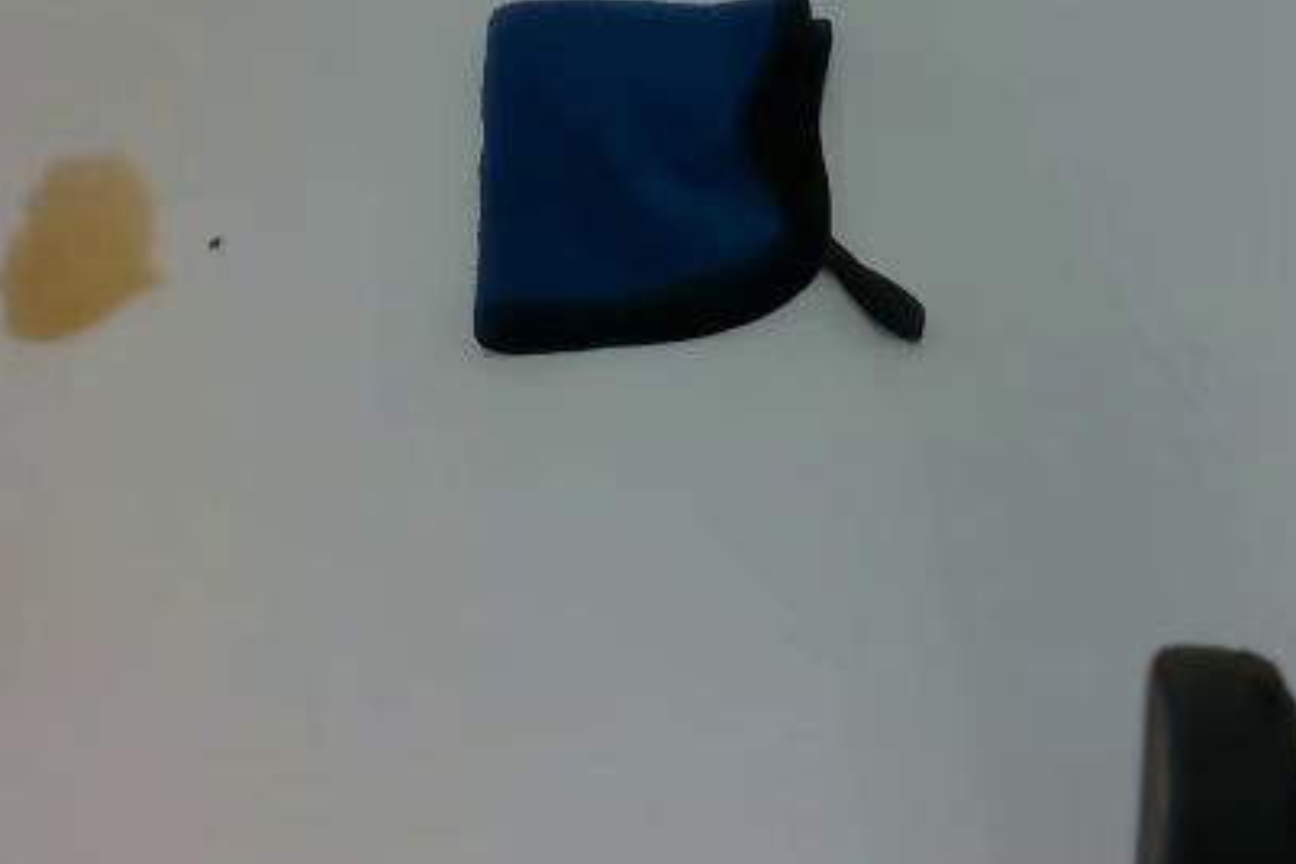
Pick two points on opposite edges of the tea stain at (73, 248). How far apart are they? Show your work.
Physical size: about 4.3 cm
Edges: (8, 254), (150, 241)
Size in pixels = sqrt((150 - 8)^2 + (254 - 241)^2) = 143 px
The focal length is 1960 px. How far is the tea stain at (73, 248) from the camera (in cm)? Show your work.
Distance = focal length * physical size / size in pixels = 1960 * 4.3 / 143 = 58.9 cm
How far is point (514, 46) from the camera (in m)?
0.633
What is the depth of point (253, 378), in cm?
57.3
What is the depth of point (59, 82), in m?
0.645
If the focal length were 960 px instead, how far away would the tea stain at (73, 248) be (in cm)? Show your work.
Distance = focal length * physical size / size in pixels = 960 * 4.3 / 143 = 28.9 cm
